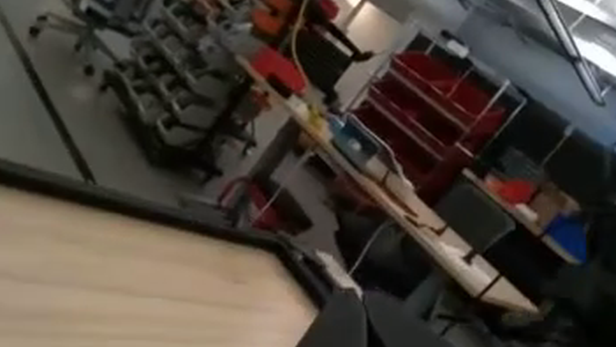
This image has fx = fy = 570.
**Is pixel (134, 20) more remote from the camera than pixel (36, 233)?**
Yes

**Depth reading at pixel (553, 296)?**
~1.6 ft

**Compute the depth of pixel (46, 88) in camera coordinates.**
~9.6 ft

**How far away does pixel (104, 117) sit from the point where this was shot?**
~10.3 ft

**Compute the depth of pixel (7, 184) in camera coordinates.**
~1.6 ft

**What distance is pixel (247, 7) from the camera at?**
~10.4 ft

